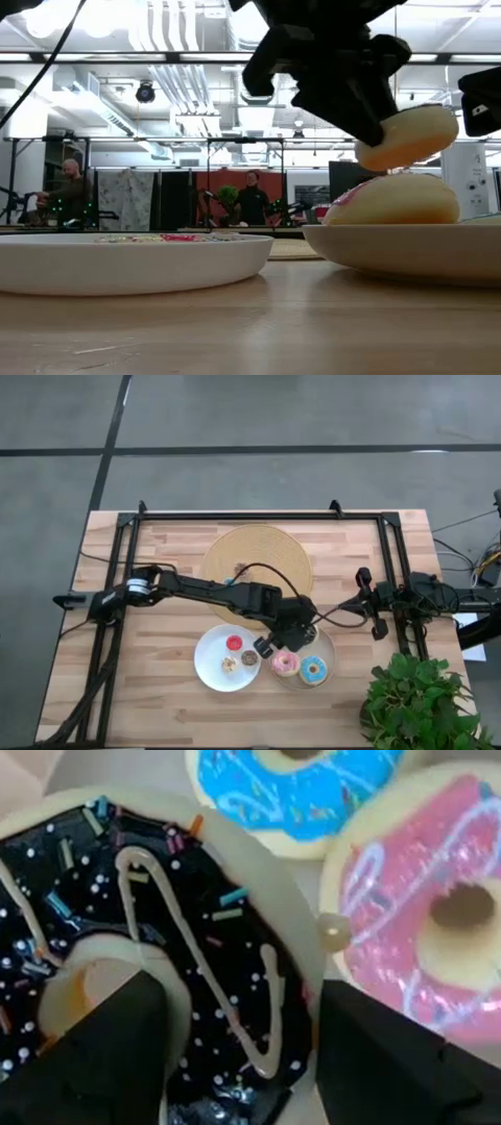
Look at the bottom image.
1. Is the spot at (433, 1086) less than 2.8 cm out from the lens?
no
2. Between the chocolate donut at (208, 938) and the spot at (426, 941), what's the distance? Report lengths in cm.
9.6 cm
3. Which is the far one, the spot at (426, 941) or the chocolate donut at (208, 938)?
the spot at (426, 941)
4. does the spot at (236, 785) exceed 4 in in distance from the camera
yes
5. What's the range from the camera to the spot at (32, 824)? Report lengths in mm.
95 mm
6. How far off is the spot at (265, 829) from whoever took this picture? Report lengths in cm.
17.9 cm
